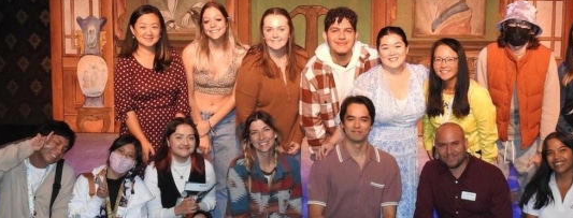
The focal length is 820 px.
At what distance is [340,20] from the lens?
385 cm

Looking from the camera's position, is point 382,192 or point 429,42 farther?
point 429,42

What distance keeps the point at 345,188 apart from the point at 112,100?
426cm

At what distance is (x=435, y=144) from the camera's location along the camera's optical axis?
358cm

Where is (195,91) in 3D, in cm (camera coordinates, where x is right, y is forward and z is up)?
(-46, 411, 9)

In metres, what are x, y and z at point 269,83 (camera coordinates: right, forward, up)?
(-0.08, 3.90, 0.12)

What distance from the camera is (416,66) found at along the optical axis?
392 centimetres

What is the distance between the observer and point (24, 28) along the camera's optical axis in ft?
24.5

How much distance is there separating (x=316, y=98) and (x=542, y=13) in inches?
157

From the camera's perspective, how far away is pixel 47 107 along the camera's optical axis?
757cm

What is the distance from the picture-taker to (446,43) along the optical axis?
3.74m

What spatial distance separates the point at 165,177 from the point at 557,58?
4.65 metres

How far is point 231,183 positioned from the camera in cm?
367

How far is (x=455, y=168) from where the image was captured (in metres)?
3.59

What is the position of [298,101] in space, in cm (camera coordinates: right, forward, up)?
(6, 396, 4)

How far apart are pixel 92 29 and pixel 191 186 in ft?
13.0

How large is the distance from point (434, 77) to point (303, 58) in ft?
2.16

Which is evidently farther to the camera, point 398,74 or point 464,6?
point 464,6

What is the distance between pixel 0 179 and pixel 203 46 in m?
1.13

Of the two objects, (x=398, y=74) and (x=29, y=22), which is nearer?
(x=398, y=74)

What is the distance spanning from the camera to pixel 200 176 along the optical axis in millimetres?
3746
